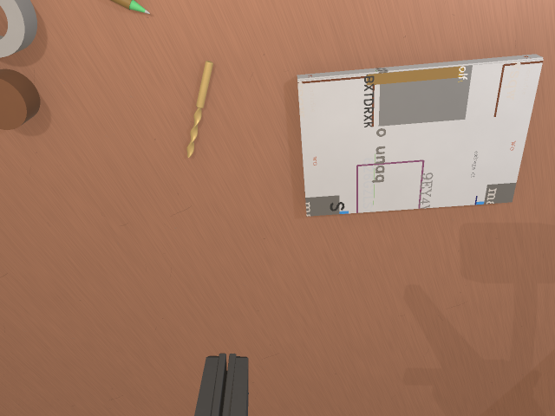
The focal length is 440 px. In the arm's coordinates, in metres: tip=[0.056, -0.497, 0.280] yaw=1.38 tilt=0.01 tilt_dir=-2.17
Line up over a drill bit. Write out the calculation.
Drill bit: at (199, 104)
Going straight down, the gripper lands at: (266, 78)
Gap right in the picture ≈ -0.053 m
Gap up in the picture ≈ -0.021 m
Picture right, in the arm's axes = (cos(yaw), sin(yaw)) = (cos(1.38), sin(1.38)) = (0.190, 0.982)
Picture up, in the arm's axes = (-sin(yaw), cos(yaw)) = (-0.982, 0.190)
Move = gap right * picture right + gap up * picture up = -0.053 * (0.190, 0.982) + (-0.021) * (-0.982, 0.190) = (0.011, -0.056) m
Goal = tip + move = (0.056, -0.497) + (0.011, -0.056) = (0.067, -0.553) m
Distance to move = sqrt(0.011^2 + (-0.056)^2) = 0.057 m
Lined up before moving (within 0.02 m)? 0.057 >= 0.02, so no
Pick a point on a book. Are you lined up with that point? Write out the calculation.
Book: at (415, 134)
Going straight down, the gripper lands at: (266, 78)
Gap right in the picture ≈ 0.123 m
Gap up in the picture ≈ -0.038 m
Picture right, in the arm's axes = (cos(yaw), sin(yaw)) = (cos(1.38), sin(1.38)) = (0.190, 0.982)
Picture up, in the arm's axes = (-sin(yaw), cos(yaw)) = (-0.982, 0.190)
Move = gap right * picture right + gap up * picture up = 0.123 * (0.190, 0.982) + (-0.038) * (-0.982, 0.190) = (0.061, 0.114) m
Goal = tip + move = (0.056, -0.497) + (0.061, 0.114) = (0.117, -0.383) m
Distance to move = sqrt(0.061^2 + 0.114^2) = 0.129 m
Lined up (within 0.02 m)? 0.129 >= 0.02, so no
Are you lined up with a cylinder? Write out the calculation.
Cylinder: at (16, 100)
Going straight down, the gripper lands at: (266, 78)
Gap right in the picture ≈ -0.190 m
Gap up in the picture ≈ -0.017 m
Picture right, in the arm's axes = (cos(yaw), sin(yaw)) = (cos(1.38), sin(1.38)) = (0.190, 0.982)
Picture up, in the arm's axes = (-sin(yaw), cos(yaw)) = (-0.982, 0.190)
Move = gap right * picture right + gap up * picture up = -0.190 * (0.190, 0.982) + (-0.017) * (-0.982, 0.190) = (-0.019, -0.190) m
Goal = tip + move = (0.056, -0.497) + (-0.019, -0.190) = (0.037, -0.687) m
Distance to move = sqrt((-0.019)^2 + (-0.190)^2) = 0.191 m
Lined up (within 0.02 m)? 0.191 >= 0.02, so no
